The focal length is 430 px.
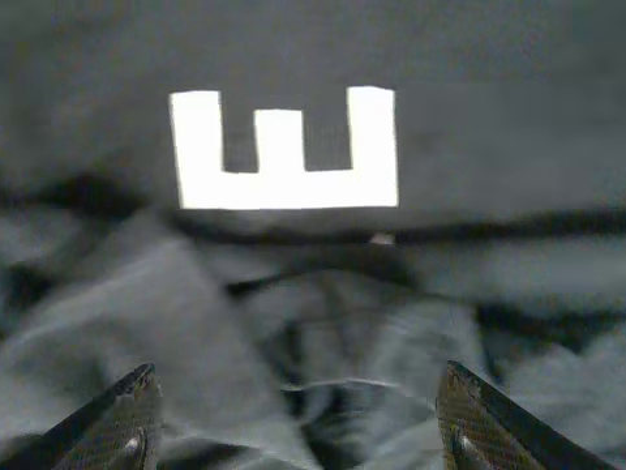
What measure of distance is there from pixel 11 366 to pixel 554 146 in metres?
0.230

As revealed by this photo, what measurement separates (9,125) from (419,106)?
6.47 inches

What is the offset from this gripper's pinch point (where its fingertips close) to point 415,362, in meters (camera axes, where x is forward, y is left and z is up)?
(0.053, -0.039, -0.010)

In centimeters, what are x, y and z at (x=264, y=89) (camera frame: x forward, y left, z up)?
(17.0, 2.0, 5.8)

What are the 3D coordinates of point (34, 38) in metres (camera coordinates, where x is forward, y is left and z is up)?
(0.158, 0.107, 0.075)

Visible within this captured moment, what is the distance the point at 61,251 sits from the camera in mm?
151

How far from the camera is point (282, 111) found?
0.563 feet

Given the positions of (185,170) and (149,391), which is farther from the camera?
(185,170)

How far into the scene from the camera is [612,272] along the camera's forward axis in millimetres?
198

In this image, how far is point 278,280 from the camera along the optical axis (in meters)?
0.169

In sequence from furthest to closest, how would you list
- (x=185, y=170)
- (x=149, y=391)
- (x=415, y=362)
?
(x=185, y=170) > (x=415, y=362) > (x=149, y=391)

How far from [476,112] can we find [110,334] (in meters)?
0.171

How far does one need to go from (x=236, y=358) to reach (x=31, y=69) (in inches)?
5.35

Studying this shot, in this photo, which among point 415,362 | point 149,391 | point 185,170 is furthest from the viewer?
point 185,170

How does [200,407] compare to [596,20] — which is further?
[596,20]

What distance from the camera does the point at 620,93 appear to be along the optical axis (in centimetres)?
18.5

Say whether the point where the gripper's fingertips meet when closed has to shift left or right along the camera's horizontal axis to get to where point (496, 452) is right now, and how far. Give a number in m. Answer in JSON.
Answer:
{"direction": "right", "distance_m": 0.033}

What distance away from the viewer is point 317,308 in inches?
6.43

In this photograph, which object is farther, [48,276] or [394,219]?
[394,219]

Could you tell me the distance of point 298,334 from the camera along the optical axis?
0.166 metres

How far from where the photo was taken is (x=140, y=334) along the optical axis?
155 millimetres

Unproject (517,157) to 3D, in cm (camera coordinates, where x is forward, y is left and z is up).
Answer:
(18.5, -8.8, 3.4)

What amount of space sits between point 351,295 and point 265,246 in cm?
4.3

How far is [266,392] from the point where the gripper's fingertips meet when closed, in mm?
65

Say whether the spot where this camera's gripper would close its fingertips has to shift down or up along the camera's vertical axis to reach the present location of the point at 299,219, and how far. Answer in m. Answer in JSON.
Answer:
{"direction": "up", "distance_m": 0.040}

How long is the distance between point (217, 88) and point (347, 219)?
7.5cm

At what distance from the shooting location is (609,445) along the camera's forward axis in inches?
8.37
